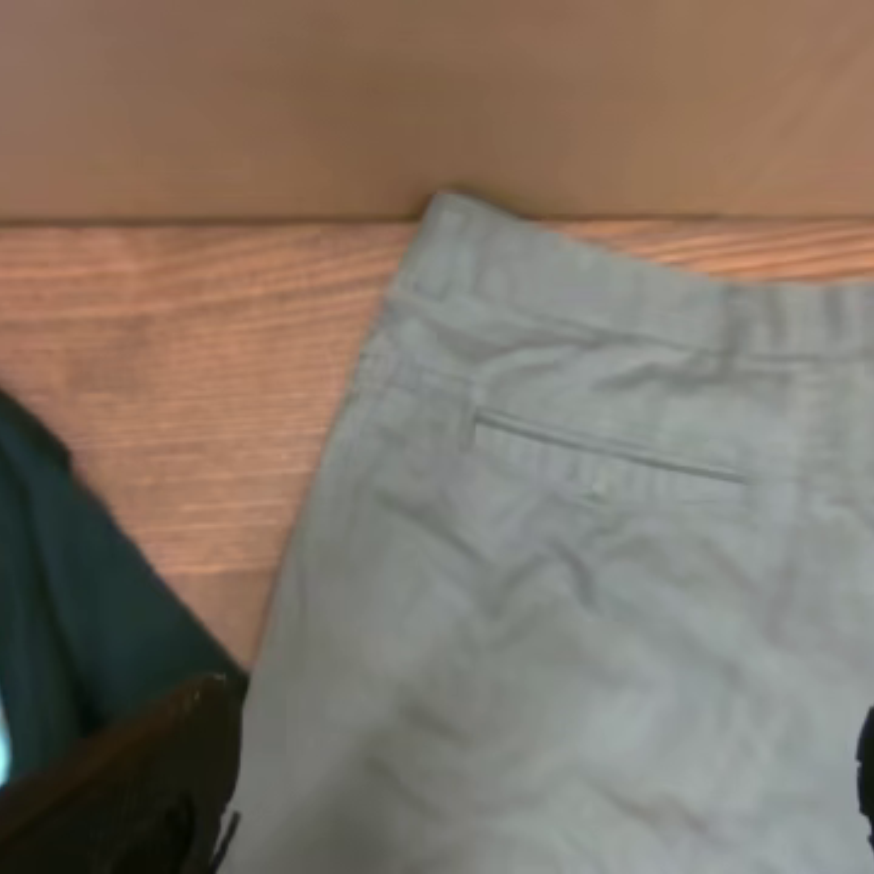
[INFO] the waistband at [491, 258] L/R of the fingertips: Left.
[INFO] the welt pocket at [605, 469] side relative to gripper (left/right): Right.
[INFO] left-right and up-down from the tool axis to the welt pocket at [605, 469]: Right 2.4 cm / down 10.8 cm.
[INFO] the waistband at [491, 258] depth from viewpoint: 39.5 cm.
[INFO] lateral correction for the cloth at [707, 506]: Right.
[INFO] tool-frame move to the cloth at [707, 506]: Right 7.3 cm / down 12.4 cm / forward 25.7 cm.
